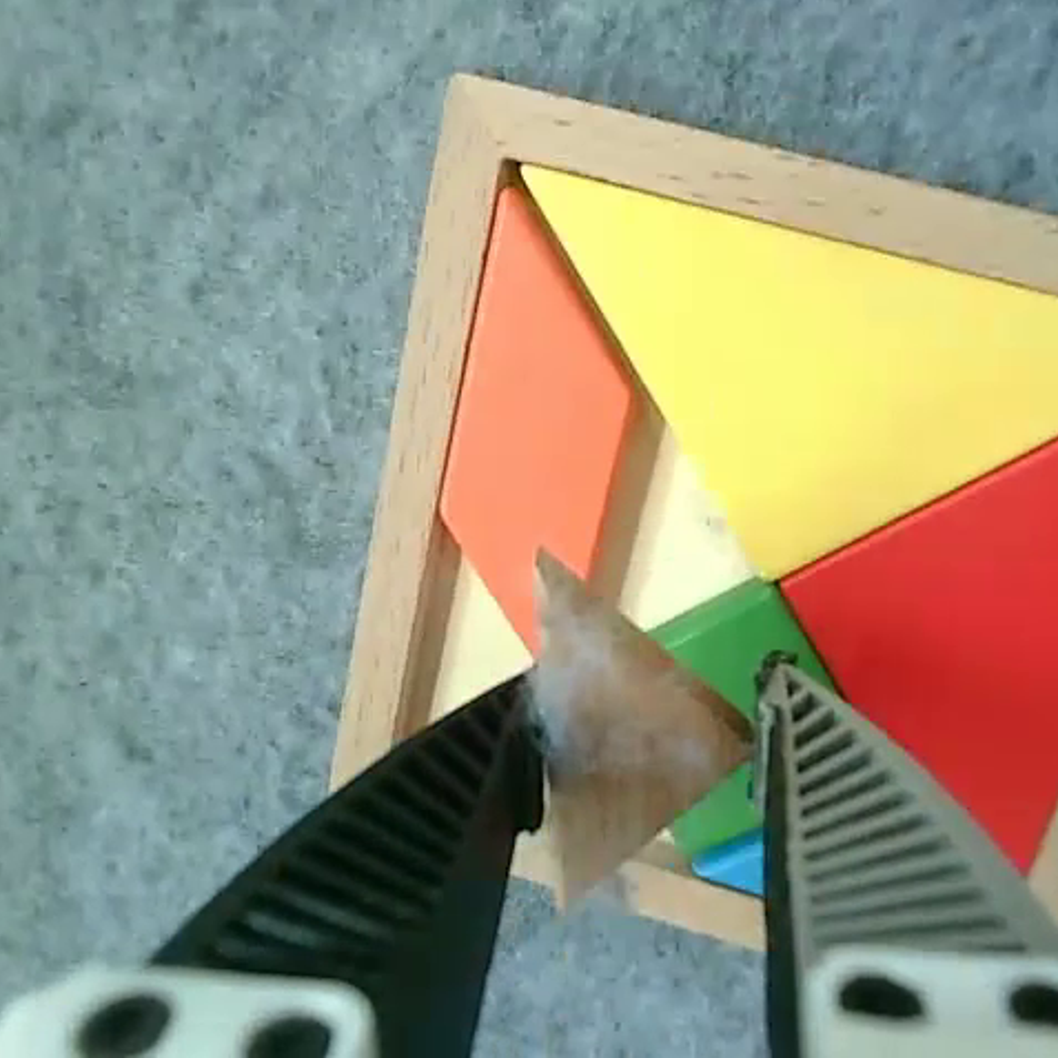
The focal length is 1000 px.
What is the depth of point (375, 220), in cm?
15.0
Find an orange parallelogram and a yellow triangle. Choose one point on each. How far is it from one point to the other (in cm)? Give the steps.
Orange parallelogram: pixel (540, 418), depth ≈ 14.3 cm
Yellow triangle: pixel (826, 371), depth ≈ 13.5 cm
Offset in the image plane ≈ 4.0 cm
Depth offset = 14.3 - 13.5 = 0.8 cm
Straight-line distance = sqrt(offset in the image plane^2 + depth offset^2) = sqrt(4.0^2 + 0.8^2) = 4.1 cm
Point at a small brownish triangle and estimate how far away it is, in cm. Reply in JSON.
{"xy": [615, 770], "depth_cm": 11.6}
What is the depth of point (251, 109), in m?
0.148
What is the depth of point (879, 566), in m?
0.141
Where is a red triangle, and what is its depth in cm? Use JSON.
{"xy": [1003, 617], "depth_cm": 14.0}
